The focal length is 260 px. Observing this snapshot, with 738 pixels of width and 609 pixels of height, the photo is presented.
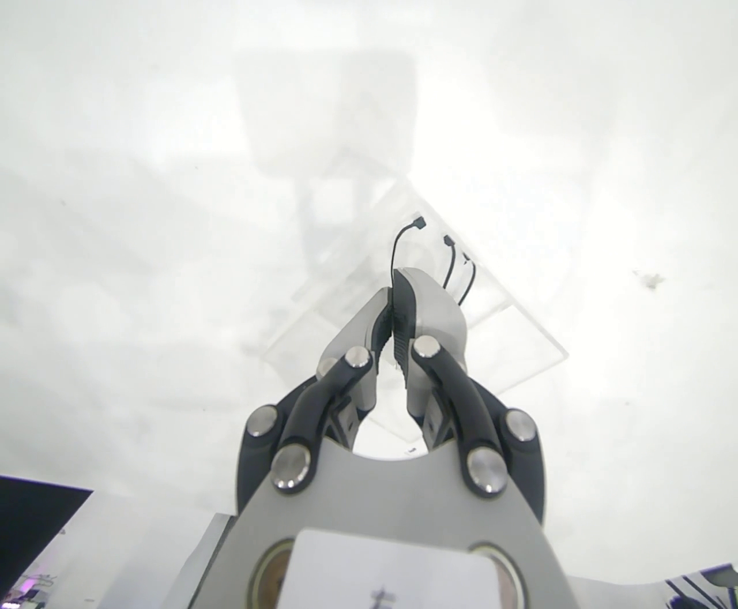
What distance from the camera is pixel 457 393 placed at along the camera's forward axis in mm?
71

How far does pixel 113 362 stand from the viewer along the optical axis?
0.169 meters

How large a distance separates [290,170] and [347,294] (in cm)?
6.7

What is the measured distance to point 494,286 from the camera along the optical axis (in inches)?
5.56

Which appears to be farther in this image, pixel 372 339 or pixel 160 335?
pixel 160 335

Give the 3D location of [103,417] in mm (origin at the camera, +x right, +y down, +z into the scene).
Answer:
(-220, 101, 196)

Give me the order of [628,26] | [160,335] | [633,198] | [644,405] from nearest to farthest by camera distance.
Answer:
[628,26] < [633,198] < [160,335] < [644,405]

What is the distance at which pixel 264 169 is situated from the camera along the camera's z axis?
11.3 centimetres

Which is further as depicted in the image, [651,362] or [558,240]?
[651,362]

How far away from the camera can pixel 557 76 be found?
0.319 feet

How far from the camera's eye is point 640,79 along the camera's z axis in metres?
0.097

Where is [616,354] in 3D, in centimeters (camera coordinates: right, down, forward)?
(14.3, 4.4, 16.4)

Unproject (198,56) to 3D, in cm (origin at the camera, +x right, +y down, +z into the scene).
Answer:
(-7.1, -8.4, 9.5)

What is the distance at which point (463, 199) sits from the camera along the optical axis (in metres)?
0.119

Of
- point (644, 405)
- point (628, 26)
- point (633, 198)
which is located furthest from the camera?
point (644, 405)

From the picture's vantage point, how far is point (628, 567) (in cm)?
35.3

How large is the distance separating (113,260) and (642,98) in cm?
25.2

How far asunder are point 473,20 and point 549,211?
0.080 m

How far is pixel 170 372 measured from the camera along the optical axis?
17.4 cm

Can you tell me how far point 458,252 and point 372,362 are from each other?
0.076 metres

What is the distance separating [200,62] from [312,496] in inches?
5.70

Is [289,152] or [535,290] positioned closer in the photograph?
[289,152]

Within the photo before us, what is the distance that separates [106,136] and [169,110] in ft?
0.104
